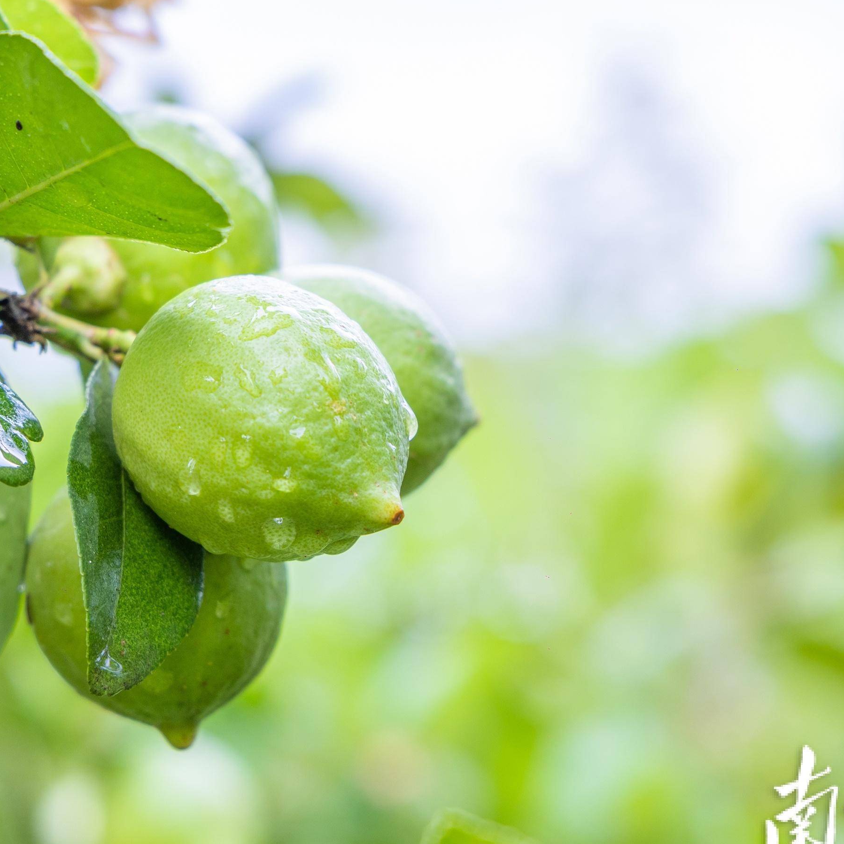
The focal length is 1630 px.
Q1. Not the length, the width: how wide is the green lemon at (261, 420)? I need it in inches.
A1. About 2.0in across.

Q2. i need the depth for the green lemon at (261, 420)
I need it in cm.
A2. I'd say 30.5cm.

